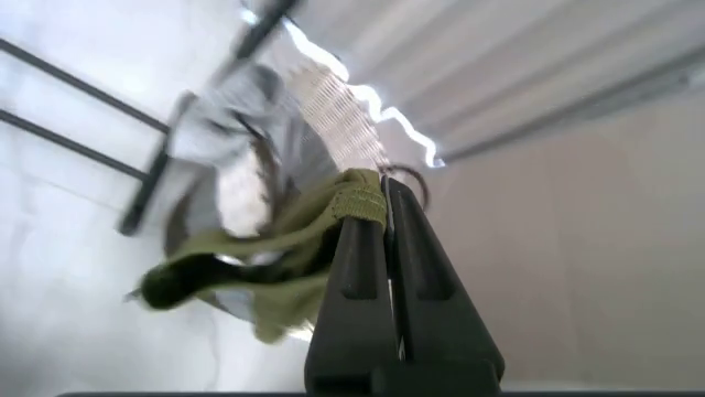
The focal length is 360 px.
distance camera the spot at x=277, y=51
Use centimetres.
125.8 centimetres

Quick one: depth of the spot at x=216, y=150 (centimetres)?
52.8 centimetres

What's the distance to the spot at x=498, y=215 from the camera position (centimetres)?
119.3 centimetres

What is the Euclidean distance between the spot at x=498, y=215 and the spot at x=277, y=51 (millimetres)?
955 millimetres

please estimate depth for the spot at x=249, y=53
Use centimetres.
54.4 centimetres

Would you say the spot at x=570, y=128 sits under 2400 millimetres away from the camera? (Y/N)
Y

